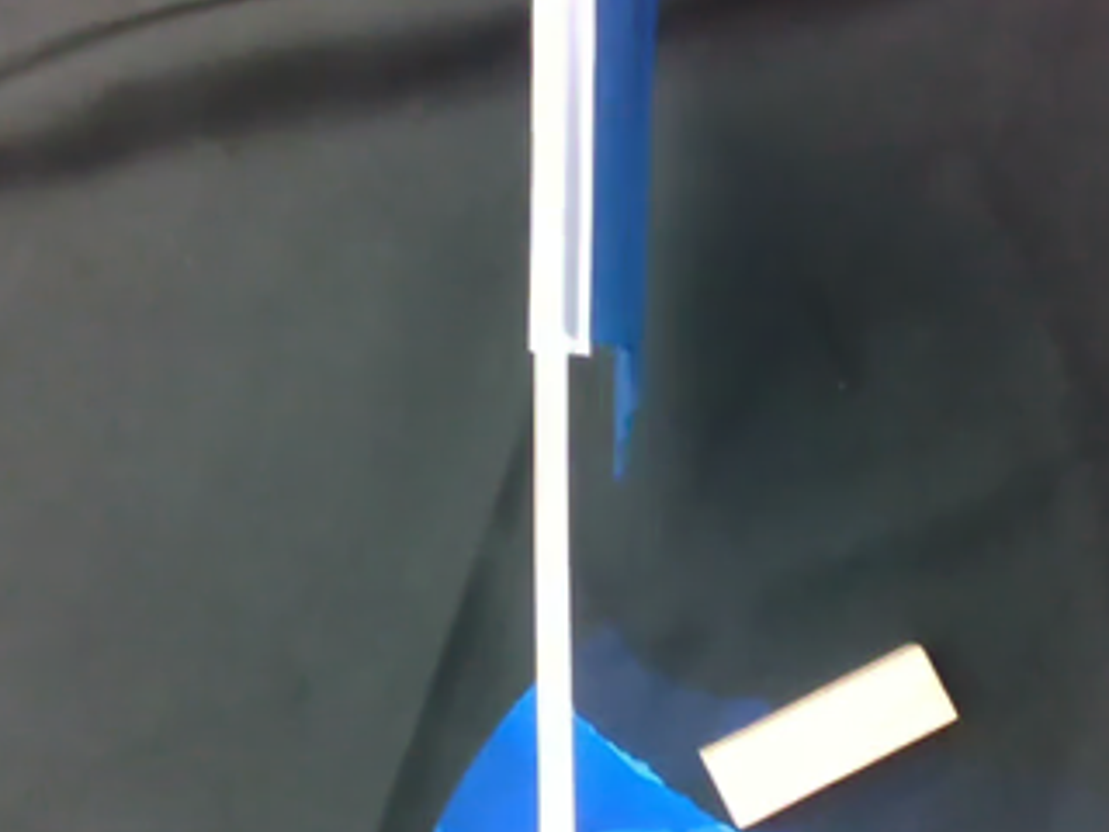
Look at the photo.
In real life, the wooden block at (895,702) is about 73 mm long.
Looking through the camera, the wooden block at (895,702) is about 472 mm away.
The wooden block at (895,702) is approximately 27 mm in width.
